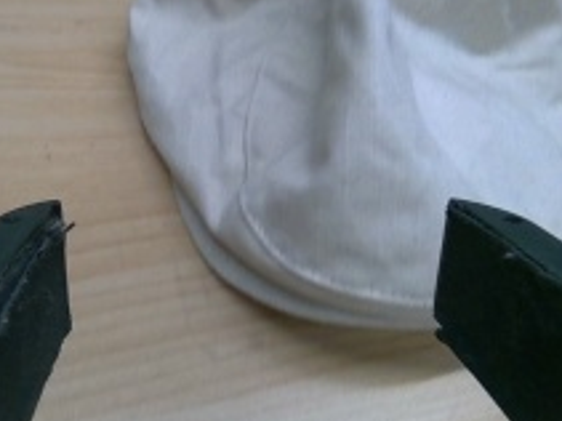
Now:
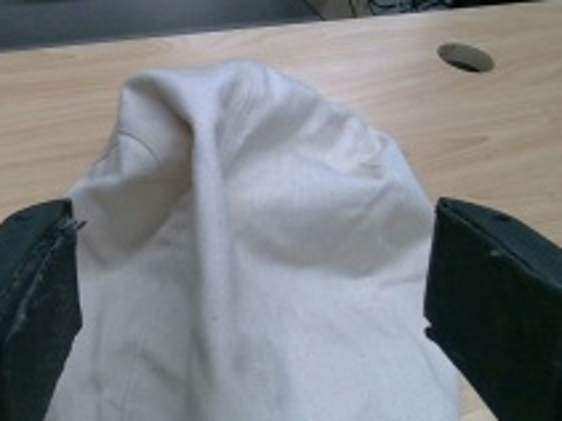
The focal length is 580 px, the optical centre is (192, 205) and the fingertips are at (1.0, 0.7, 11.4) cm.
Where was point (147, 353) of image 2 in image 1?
[271, 72]
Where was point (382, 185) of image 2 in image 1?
out of view
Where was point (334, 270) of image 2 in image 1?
[454, 39]
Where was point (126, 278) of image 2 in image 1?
[242, 27]
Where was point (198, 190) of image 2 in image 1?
out of view
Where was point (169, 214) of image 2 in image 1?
out of view
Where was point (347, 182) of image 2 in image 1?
out of view
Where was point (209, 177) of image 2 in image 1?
out of view
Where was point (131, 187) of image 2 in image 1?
out of view
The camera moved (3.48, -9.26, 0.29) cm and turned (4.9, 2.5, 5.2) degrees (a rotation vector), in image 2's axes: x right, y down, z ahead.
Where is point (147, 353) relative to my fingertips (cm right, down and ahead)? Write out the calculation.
Match in image 1: (271, 72)
Lens distortion: small
Without the rotation = (271, 72) rotated by (-4.9, -2.5, -5.2) degrees = (234, 118)
Shift in y = 118 - 353 = -235 px
Pixels from centre = 118 - 205 = -87 px
Depth = (focal length · move down - pixels from centre · move ahead) / shift = (580 · (-9.26) - (-87) · 0.29) / (-235) = (-5370.8 - (-25.23)) / (-235) = -5345.57 / (-235) = 22.7 cm
Right of the camera = (x - centre x) · depth / focal length = (147 - 192) · 22.7 / 580 = -1.8 cm
Down from the camera = (y - centre y) · depth / focal length = (353 - 205) · 22.7 / 580 = 5.8 cm
From the fingertips = (right, down, depth) - fingertips = (-1.8, 5.8, 22.7) - (1.0, 0.7, 11.4) = (-2.8, 5.1, 11.3) cm
Would the fingertips close on that exact spot? no
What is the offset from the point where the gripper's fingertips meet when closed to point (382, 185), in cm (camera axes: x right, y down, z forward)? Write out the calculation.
Match in image 1: out of view, so can't triangulate
Depth by eye ≈ 25.6 cm
Right of the camera = (x - centre x) · depth / focal length = (382 - 192) · 25.6 / 580 = 8.4 cm
Down from the camera = (y - centre y) · depth / focal length = (185 - 205) · 25.6 / 580 = -0.9 cm
From the fingertips = (right, down, depth) - fingertips = (8.4, -0.9, 25.6) - (1.0, 0.7, 11.4) = (7.4, -1.6, 14.2) cm
Would the fingertips close on that exact spot? no
